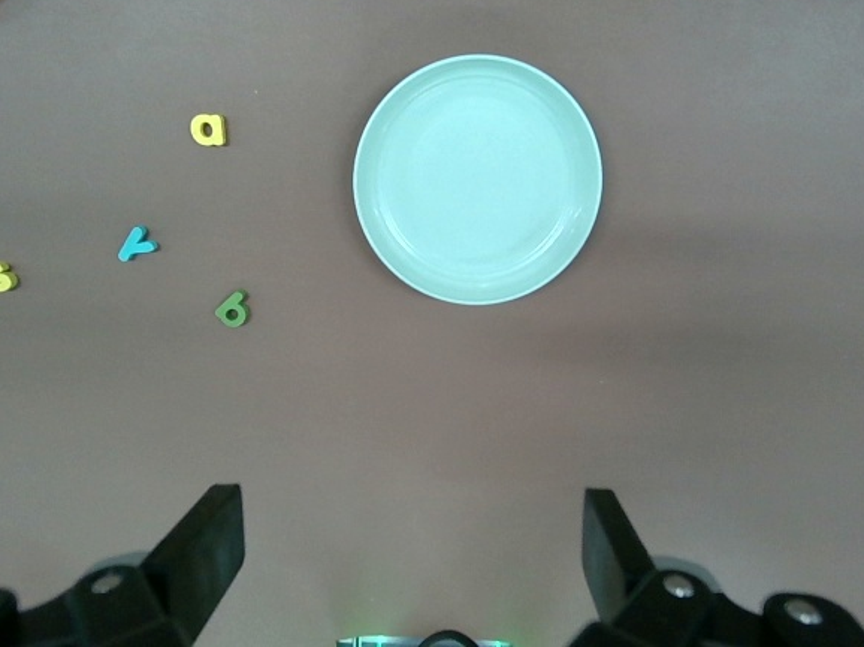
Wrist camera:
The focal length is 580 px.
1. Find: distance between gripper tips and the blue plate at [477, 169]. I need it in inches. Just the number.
13.9
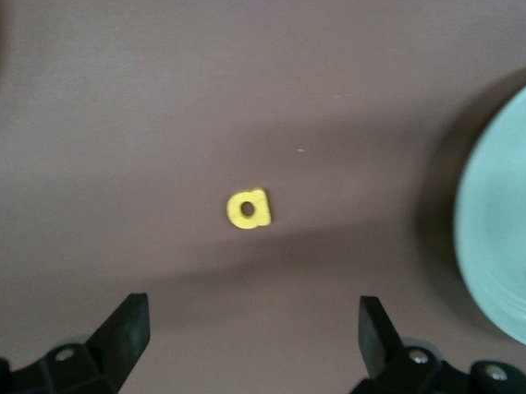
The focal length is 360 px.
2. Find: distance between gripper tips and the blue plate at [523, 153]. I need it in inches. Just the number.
7.4
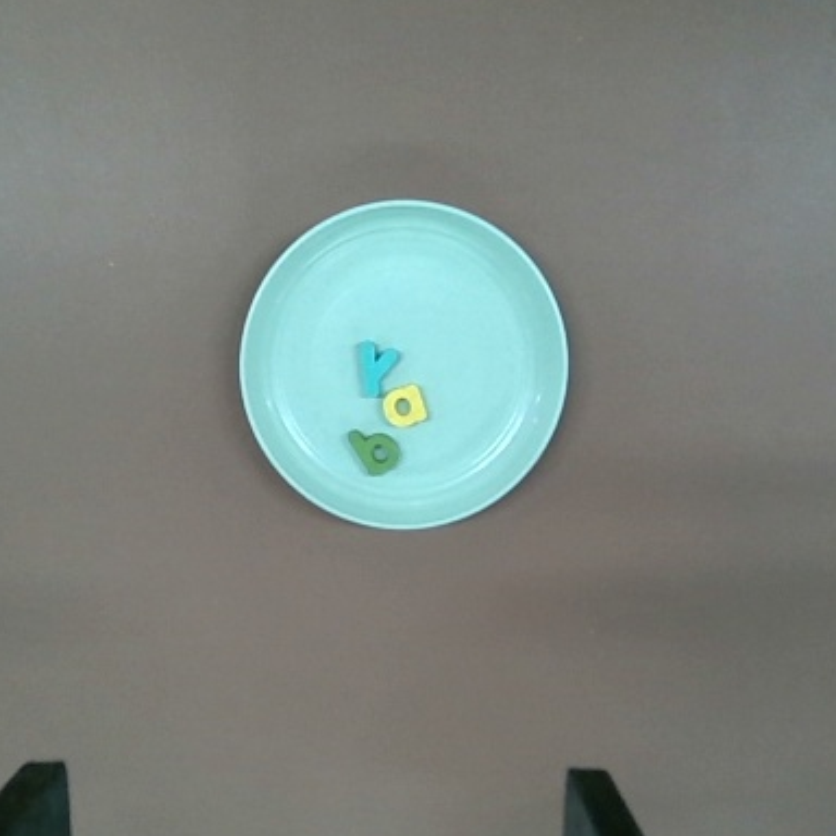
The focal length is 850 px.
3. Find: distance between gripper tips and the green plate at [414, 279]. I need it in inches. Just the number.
15.6
